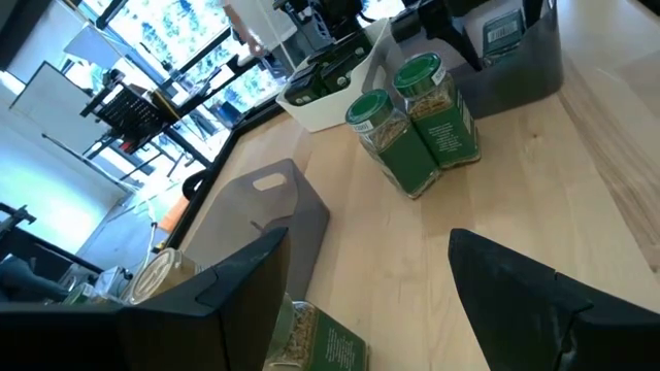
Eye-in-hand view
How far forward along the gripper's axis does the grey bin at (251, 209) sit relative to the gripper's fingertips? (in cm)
32.2
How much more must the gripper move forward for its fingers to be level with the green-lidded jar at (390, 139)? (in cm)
19.7
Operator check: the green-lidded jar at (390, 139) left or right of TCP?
right
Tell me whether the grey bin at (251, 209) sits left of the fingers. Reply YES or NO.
YES
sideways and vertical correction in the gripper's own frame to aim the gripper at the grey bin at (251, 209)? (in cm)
12.3 to the left and 12.7 down
